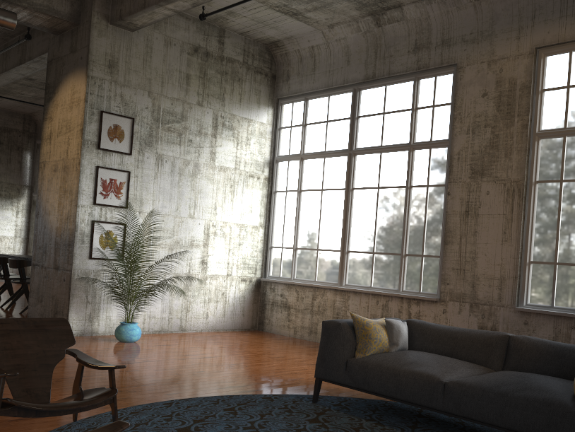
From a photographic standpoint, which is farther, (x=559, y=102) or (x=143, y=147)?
(x=143, y=147)

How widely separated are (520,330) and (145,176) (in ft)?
19.7

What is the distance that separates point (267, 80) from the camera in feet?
38.6

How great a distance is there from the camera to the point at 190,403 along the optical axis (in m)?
5.60

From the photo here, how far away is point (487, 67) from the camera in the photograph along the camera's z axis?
8753mm

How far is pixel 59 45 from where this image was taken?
399 inches

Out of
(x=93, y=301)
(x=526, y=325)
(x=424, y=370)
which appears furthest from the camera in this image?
(x=93, y=301)

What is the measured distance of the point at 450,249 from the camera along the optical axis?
8.86 meters

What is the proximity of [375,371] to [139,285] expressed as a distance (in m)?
4.57

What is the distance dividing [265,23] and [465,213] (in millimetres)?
4689

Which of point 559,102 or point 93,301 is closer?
point 559,102

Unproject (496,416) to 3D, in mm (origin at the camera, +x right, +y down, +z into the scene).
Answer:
(1552, 1480, 4564)

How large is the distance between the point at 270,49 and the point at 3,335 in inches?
335

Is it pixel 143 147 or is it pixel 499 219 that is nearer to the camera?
pixel 499 219

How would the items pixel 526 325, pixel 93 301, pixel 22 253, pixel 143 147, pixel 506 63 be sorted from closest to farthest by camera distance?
1. pixel 526 325
2. pixel 506 63
3. pixel 93 301
4. pixel 143 147
5. pixel 22 253

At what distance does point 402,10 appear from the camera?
31.7 ft

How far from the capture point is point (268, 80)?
1179 centimetres

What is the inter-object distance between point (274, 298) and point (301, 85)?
386 centimetres

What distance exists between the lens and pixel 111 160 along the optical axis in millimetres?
9583

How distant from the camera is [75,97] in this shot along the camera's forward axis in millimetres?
9531

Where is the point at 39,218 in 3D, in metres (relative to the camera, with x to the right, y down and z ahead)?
(-4.02, 0.04, 10.15)

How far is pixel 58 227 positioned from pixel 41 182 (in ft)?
3.51

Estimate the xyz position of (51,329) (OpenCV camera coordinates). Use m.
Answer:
(-1.80, 0.86, 4.71)
